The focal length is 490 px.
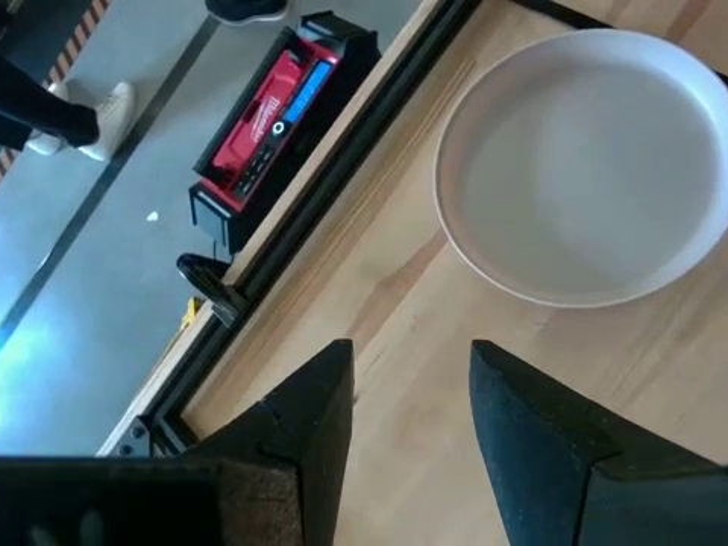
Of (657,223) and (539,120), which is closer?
(657,223)

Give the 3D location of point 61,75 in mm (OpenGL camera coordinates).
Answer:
(-1249, 818, -2040)

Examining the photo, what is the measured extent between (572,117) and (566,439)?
0.33 m

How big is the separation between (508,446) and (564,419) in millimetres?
17

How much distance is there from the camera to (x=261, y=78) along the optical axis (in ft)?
3.35

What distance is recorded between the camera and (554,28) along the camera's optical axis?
1.164ft

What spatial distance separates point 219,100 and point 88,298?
83.1cm

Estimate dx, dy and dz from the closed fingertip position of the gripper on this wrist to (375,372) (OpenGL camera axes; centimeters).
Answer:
(-0.4, -5.3, -25.2)

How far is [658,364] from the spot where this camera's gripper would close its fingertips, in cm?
25.0

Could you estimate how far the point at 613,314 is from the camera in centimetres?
30.7

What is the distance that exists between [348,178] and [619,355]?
0.764ft

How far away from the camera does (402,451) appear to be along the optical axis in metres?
0.34

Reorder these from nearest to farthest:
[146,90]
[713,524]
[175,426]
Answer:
[713,524]
[175,426]
[146,90]

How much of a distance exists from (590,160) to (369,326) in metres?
0.19

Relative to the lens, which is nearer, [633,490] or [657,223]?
[633,490]

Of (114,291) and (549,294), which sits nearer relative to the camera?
(549,294)

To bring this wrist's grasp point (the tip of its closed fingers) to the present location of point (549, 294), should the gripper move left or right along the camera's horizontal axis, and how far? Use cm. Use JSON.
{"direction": "right", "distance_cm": 10.8}

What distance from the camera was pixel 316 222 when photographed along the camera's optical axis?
1.306 ft

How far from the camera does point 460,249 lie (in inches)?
13.09

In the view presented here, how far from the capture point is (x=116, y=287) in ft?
5.58

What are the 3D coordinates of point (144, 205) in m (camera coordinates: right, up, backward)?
(-0.761, 0.235, -1.718)

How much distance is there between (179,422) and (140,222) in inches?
57.83

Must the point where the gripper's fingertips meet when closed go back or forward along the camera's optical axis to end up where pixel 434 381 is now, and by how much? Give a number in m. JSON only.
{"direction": "forward", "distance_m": 0.234}

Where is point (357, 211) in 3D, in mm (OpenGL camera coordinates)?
(-5, 49, -390)

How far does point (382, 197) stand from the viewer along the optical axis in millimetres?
383

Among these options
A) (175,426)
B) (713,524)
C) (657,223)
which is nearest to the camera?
(713,524)

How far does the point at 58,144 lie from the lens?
77.40 inches
